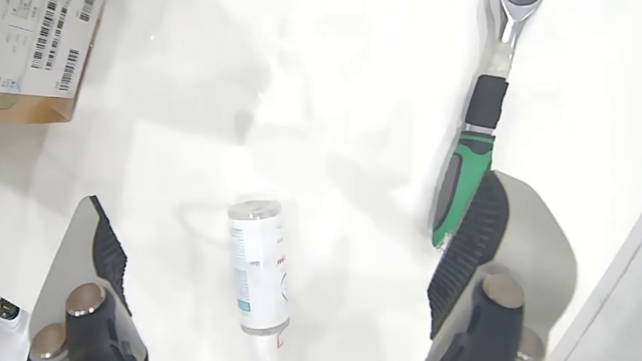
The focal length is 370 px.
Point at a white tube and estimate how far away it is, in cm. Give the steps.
Position in the image: (260, 266)
Edge pixels: (235, 291), (287, 286)
Span in the image = √((287 - 235)² + (291 - 286)²) = 52 px
Actual span ≈ 3.9 cm
Distance = focal length · actual span / span in the image = 370 · 3.9 / 52 = 27.8 cm
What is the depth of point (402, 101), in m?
0.259
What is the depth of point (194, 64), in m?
0.279
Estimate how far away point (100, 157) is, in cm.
30.5
